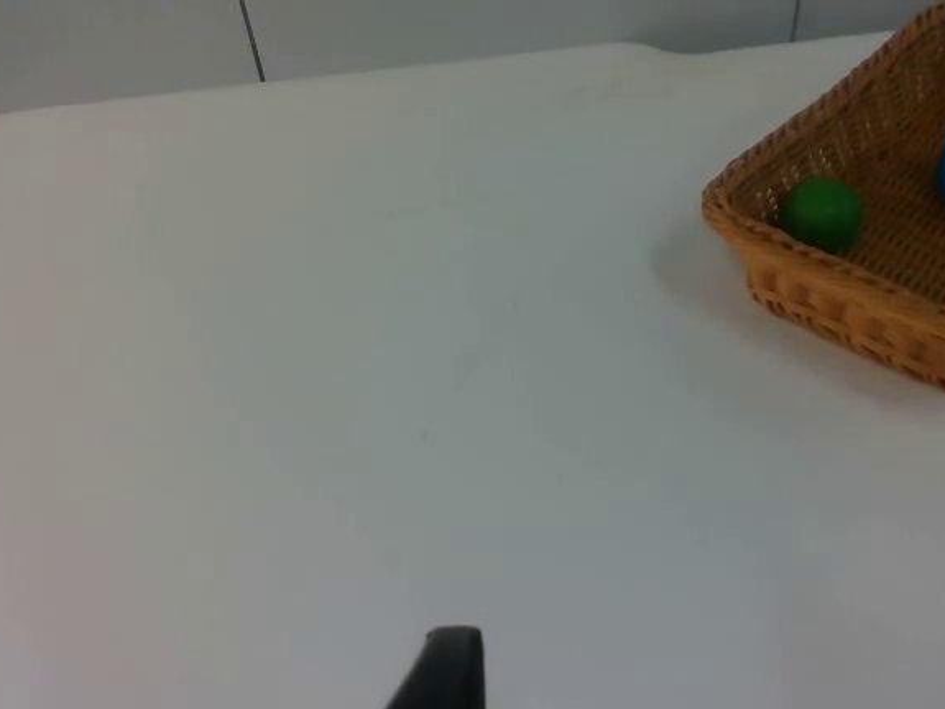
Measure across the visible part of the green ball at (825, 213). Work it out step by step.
Physical size ~ 4.4 cm
Endpoints: (785, 193), (859, 230)
Size in pixels = sqrt((859 - 785)**2 + (230 - 193)**2) = 83 px
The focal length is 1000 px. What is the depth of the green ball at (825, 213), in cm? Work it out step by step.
Depth = focal length * physical size / size in pixels = 1000 * 4.4 / 83 = 53.0 cm
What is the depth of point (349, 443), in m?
0.508
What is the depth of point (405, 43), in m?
0.735
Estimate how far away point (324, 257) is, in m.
0.604
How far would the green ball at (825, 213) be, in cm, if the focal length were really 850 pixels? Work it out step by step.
Depth = focal length * physical size / size in pixels = 850 * 4.4 / 83 = 45.1 cm
